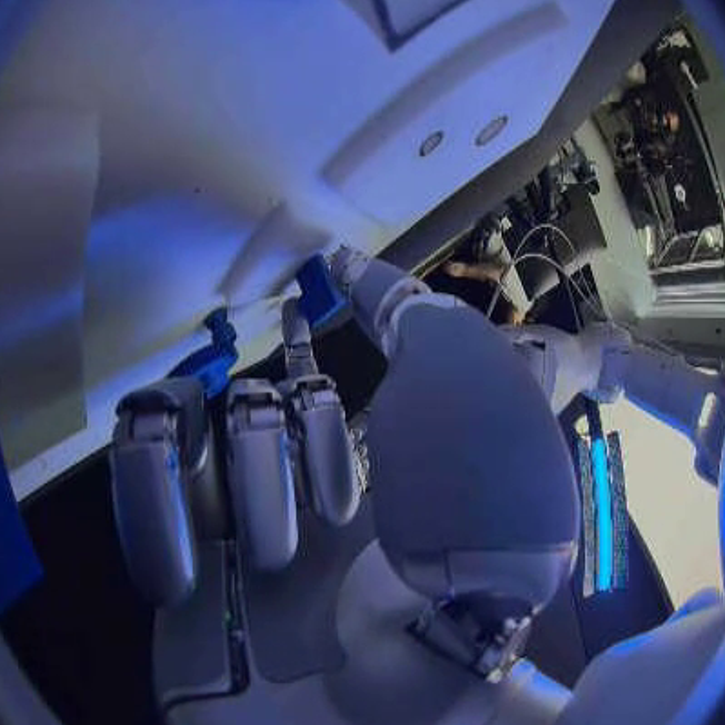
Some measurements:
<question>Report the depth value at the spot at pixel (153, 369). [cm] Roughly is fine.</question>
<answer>11 cm</answer>
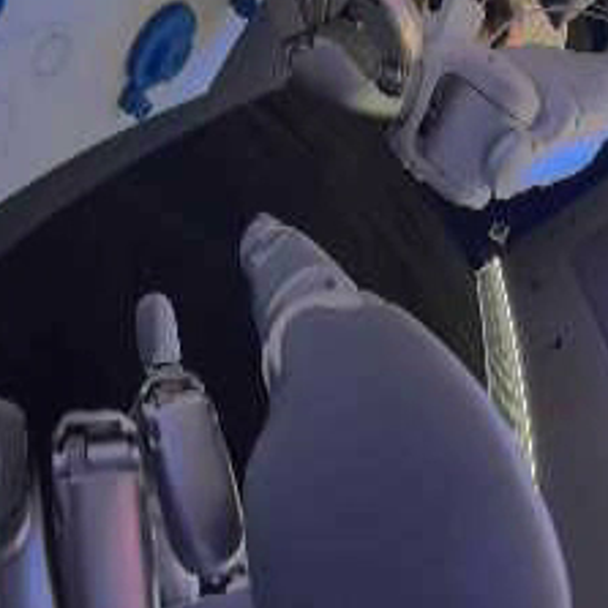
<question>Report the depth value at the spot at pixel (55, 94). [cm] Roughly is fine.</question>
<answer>18 cm</answer>
